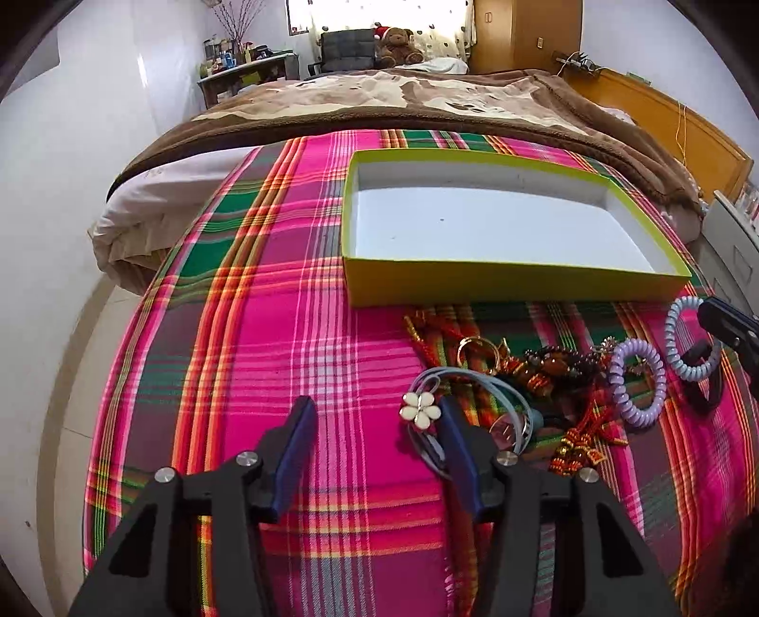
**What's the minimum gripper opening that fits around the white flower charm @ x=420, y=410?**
about 1.5 centimeters

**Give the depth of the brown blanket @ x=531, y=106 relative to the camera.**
about 85.0 centimeters

